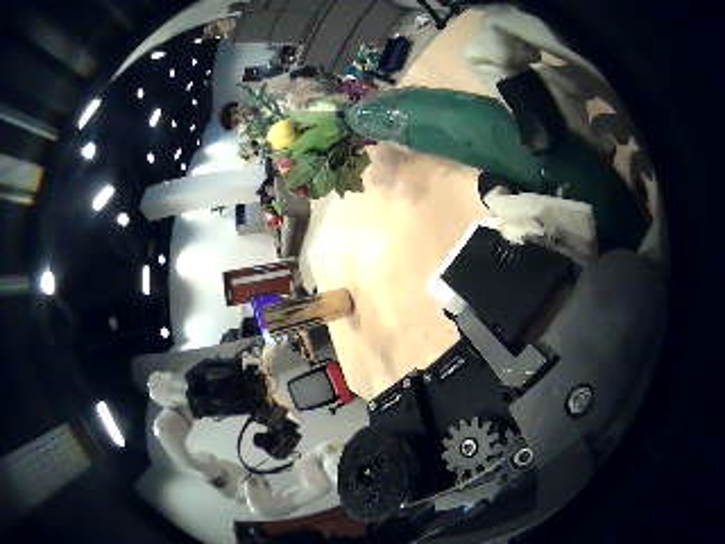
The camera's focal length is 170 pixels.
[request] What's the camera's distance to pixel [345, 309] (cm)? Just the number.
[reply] 55.3
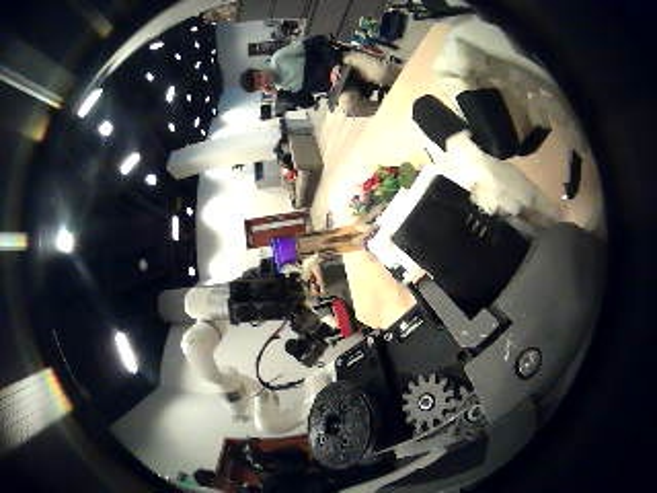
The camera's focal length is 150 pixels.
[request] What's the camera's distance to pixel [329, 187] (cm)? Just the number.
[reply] 71.7
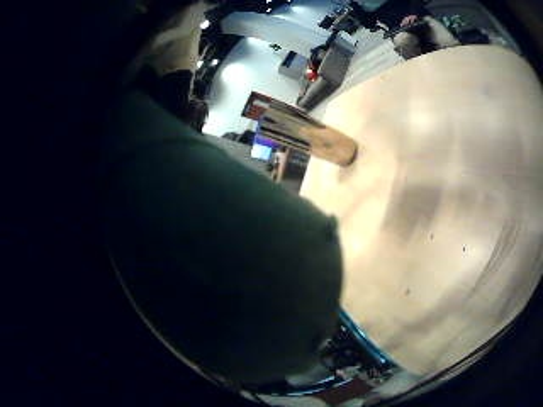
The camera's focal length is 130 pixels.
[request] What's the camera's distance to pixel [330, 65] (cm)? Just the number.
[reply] 204.6
